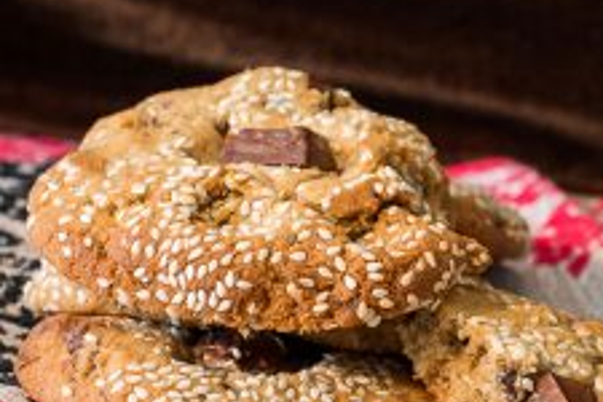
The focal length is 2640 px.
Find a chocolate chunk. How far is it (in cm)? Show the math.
Position in the image: (277, 148)
Opposite edges: (223, 146), (330, 151)
Span in pixels = sqrt((330 - 223)^2 + (151 - 146)^2) = 107 px
Actual span ≈ 2.1 cm
Depth = focal length * actual span / span in pixels = 2640 * 2.1 / 107 = 51.8 cm
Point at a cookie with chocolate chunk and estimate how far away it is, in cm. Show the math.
Position in the image: (255, 213)
Opposite edges: (30, 202), (486, 250)
Span in pixels = sqrt((486 - 30)^2 + (250 - 202)^2) = 459 px
Actual span ≈ 8.5 cm
Depth = focal length * actual span / span in pixels = 2640 * 8.5 / 459 = 48.9 cm
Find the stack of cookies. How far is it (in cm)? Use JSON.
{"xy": [355, 330], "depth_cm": 49.7}
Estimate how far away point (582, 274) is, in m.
0.602
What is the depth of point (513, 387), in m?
0.483
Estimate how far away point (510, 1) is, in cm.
69.4
